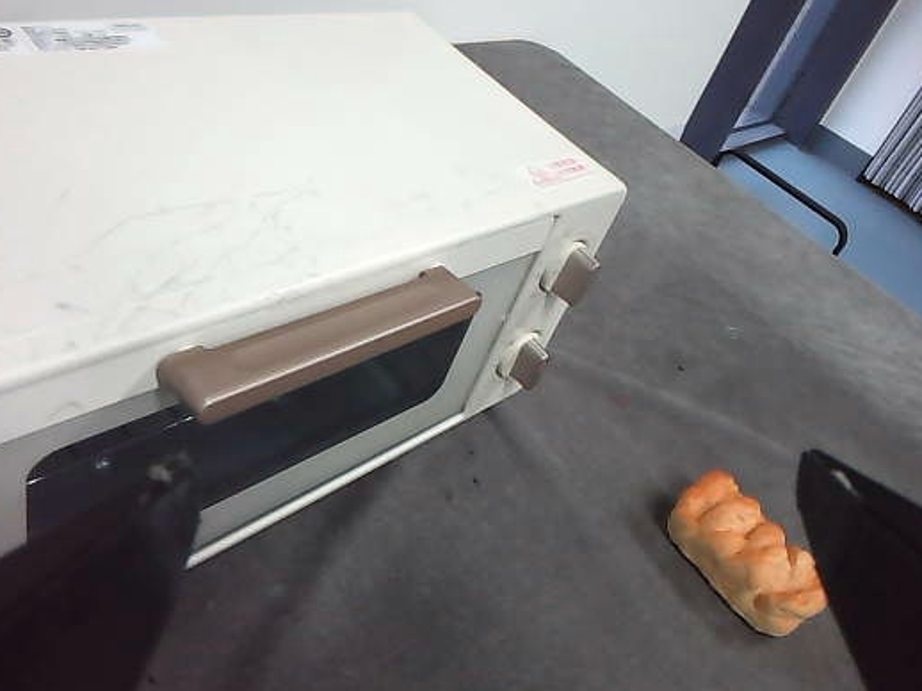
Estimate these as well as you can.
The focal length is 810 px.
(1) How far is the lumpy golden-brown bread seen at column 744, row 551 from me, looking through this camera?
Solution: approximately 49.9 cm
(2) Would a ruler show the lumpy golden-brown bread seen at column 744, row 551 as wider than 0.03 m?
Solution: yes
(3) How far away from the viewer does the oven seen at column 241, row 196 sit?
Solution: approximately 33.4 cm
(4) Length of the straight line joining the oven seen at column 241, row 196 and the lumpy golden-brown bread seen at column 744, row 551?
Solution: approximately 36.6 cm
